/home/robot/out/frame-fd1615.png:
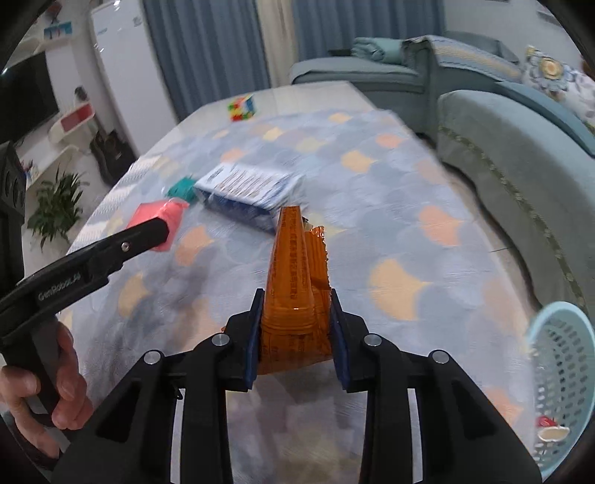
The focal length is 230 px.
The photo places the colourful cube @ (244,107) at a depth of 52.8 centimeters.
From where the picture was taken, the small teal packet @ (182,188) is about 28.2 centimeters away.
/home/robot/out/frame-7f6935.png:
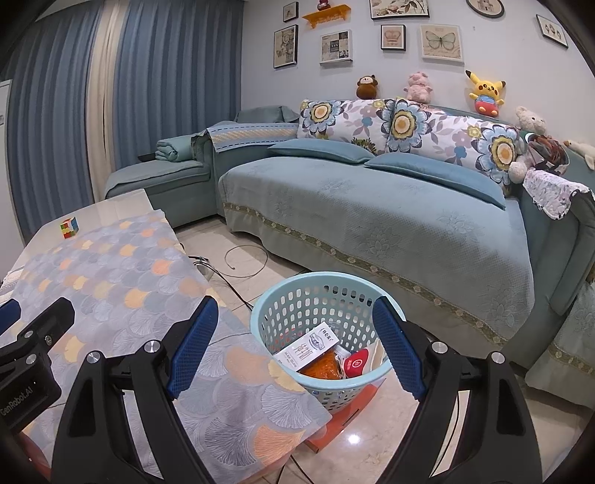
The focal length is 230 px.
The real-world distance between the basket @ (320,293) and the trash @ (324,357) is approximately 13.9 centimeters.
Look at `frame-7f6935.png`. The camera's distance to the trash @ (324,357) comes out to 42.5 centimeters.
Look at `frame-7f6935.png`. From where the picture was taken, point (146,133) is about 171.6 centimeters away.
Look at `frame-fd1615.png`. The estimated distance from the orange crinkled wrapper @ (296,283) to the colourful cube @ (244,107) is 59.3 centimeters.
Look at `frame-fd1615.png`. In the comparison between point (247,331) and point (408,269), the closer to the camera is point (247,331).
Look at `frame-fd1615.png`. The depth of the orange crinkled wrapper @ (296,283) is 9.3 centimeters.
